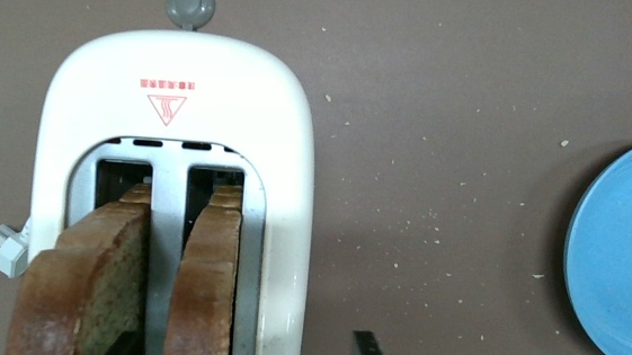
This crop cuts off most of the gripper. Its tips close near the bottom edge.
Q1. How far is the bread slice @ (197, 340) from where the picture was taken?
(A) 461 millimetres
(B) 238 millimetres
(C) 891 millimetres
(D) 123 millimetres
A1. (D)

Q2. How far should the hand move laterally to line up with the bread slice @ (197, 340) (mm)?
A2. 11 millimetres left

Q3. Check the wrist cam and decide if the hand goes up or down to aim at the bread slice @ (197, 340).
(A) down
(B) up
A3. (B)

Q4. I'm aiming for the blue plate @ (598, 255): left or right from here?
(A) right
(B) left
A4. (A)

Q5. Would the blue plate remain out ahead of the end effector after it moves 300 millimetres forward?
(A) Yes
(B) No
A5. (B)

